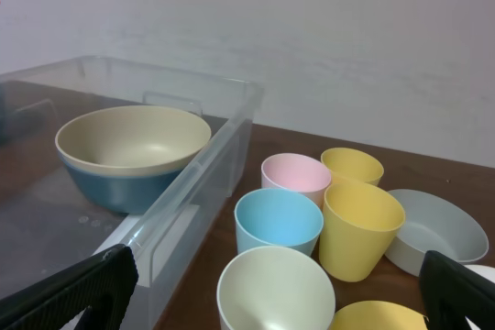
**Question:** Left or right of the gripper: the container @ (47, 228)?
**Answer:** left

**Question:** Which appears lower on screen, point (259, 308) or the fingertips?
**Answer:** point (259, 308)

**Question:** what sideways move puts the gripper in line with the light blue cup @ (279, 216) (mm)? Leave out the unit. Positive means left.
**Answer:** -5

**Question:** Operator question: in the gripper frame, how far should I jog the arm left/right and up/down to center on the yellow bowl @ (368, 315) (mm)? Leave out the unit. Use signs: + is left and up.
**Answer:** (-74, -132)

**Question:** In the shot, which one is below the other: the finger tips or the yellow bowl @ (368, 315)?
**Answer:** the yellow bowl @ (368, 315)

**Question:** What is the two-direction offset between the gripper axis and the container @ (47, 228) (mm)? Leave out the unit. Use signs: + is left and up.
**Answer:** (241, -121)

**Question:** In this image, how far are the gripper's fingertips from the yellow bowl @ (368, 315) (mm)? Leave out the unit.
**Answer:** 176

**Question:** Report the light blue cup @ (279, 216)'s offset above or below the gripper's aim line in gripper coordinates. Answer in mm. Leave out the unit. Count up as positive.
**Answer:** -100

